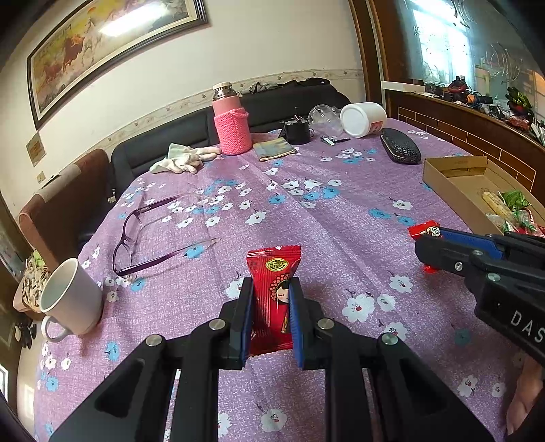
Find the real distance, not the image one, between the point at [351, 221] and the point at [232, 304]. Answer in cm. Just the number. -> 17.4
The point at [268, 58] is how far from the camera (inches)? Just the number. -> 48.1
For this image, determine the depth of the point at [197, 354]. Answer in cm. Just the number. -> 6.1
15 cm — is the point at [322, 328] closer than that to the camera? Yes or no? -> yes
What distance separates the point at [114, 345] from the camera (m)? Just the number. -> 0.144
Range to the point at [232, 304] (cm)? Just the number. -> 9.9
